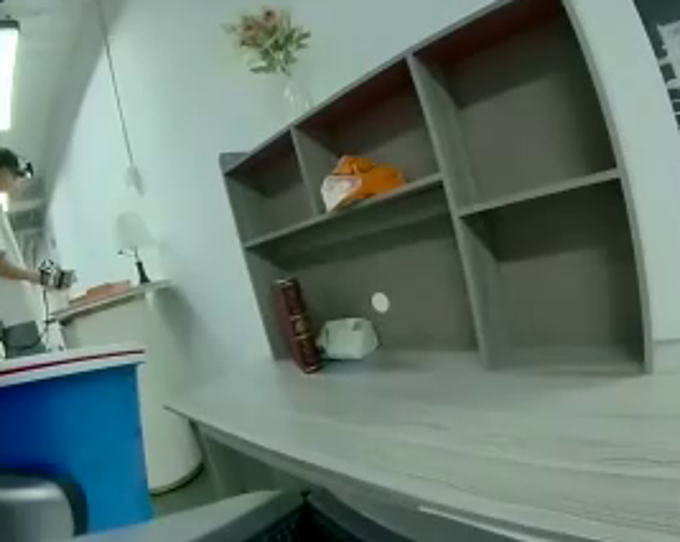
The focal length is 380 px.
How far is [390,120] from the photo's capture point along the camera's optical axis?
2.612 ft

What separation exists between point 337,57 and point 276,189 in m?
0.383

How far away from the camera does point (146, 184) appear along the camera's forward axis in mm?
1692

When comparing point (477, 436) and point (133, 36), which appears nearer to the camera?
point (477, 436)

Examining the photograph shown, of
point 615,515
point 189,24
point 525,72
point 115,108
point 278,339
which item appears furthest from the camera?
point 115,108

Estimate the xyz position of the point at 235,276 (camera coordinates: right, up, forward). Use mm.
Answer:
(-367, -15, 1325)

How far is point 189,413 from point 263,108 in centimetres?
83.6

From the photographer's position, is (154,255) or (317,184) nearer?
(317,184)

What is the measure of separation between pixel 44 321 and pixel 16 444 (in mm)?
1886

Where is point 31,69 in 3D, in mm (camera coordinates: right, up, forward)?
(-2194, 1532, 2180)

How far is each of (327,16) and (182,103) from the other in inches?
29.77

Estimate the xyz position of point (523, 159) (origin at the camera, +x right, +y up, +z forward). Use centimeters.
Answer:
(32.0, 19.9, 64.0)

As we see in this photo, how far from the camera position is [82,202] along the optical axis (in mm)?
2551

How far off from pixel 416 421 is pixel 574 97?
568mm

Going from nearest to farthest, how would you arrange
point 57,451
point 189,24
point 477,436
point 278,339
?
1. point 57,451
2. point 477,436
3. point 278,339
4. point 189,24

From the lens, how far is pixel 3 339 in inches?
53.13

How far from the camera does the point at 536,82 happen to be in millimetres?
597

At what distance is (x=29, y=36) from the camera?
6.168ft

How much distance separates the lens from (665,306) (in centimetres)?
52.3

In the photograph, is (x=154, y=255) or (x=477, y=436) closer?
(x=477, y=436)

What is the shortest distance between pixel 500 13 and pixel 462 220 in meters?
0.326

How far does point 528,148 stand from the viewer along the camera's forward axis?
63.1 cm

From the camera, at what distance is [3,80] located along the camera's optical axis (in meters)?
1.702
